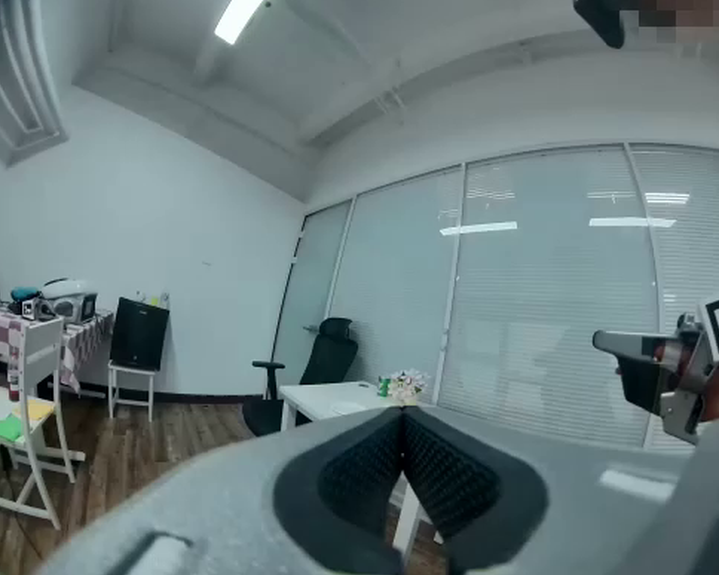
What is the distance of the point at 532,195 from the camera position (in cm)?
103.2

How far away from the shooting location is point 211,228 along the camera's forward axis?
214.1cm

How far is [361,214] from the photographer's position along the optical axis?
6.751 feet

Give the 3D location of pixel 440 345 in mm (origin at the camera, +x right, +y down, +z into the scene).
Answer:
(468, 341, 1224)

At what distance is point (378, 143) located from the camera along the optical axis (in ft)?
7.244

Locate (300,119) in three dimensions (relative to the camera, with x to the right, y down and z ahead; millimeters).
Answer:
(-840, -2194, 2618)

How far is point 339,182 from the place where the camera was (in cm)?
249.1

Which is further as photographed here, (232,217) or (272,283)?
(272,283)

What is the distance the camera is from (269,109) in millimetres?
2457

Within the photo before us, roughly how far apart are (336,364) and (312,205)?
2023 millimetres

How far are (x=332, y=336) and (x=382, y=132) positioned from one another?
218.8cm

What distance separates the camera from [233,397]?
2.273 m

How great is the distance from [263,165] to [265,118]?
0.661 m

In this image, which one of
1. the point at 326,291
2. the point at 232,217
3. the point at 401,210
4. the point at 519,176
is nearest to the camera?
the point at 519,176

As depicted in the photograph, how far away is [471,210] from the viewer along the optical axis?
129.8 cm

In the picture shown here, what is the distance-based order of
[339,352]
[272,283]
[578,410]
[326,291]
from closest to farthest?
[578,410] < [339,352] < [326,291] < [272,283]

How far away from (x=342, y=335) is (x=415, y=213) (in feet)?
3.456

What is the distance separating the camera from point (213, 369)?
84.63 inches

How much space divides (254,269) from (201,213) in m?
0.808

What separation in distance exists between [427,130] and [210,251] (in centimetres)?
238.2

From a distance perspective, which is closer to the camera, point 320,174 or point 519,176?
point 519,176

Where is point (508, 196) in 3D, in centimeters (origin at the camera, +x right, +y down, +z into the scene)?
(89.0, -57.8, 113.8)

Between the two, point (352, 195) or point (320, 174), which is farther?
point (320, 174)
